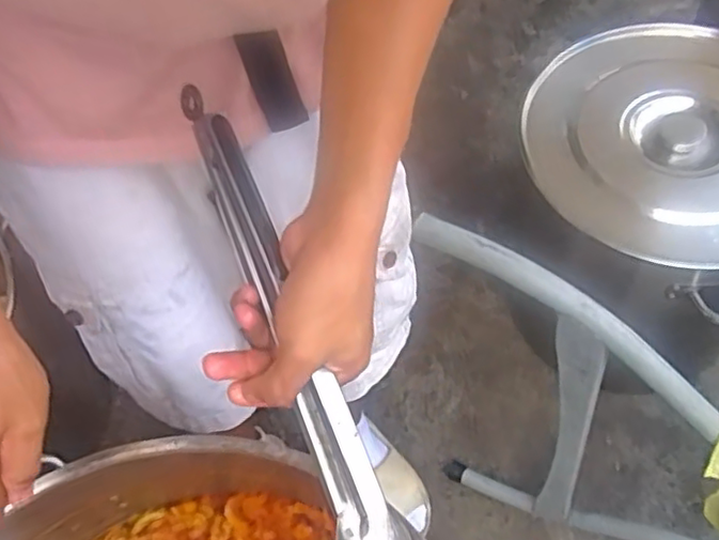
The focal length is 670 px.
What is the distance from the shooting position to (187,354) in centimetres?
71.4

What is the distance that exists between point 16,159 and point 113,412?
0.817 m

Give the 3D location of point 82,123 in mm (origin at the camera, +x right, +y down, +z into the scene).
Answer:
(-198, -104, 514)

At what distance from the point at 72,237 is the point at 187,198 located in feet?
0.330

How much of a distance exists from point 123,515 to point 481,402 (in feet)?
2.290

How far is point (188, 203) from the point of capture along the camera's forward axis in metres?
0.633

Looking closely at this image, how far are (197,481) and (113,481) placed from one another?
0.079 m

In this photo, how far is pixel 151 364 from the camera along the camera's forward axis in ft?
2.343

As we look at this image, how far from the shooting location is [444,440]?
3.865 ft

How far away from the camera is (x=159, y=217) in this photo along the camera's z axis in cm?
62.3

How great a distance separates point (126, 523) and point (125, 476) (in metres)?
0.081

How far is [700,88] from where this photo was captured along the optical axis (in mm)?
969

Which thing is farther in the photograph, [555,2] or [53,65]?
[555,2]

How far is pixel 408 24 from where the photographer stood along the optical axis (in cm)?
38.4

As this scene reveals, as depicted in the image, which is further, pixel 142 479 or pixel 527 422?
pixel 527 422

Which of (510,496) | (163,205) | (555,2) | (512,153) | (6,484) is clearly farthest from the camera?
(555,2)

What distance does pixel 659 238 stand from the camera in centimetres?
87.2

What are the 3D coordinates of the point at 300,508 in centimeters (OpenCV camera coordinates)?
(-5.6, 23.3, 65.0)

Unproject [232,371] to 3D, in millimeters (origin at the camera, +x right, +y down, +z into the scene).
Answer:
(-80, 65, 433)

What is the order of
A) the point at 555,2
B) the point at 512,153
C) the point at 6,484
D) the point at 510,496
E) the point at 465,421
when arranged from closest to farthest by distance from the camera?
the point at 6,484, the point at 510,496, the point at 465,421, the point at 512,153, the point at 555,2

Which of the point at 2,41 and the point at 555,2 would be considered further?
the point at 555,2

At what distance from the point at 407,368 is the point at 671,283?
543mm

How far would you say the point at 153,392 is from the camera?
2.453 feet
